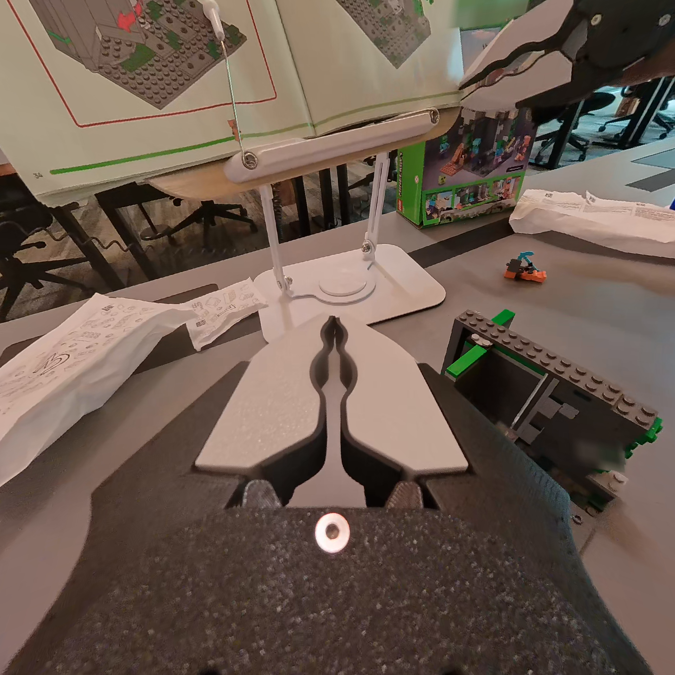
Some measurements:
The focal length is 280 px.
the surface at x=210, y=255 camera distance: 78 inches
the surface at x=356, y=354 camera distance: 4 inches
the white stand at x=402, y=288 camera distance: 14 inches
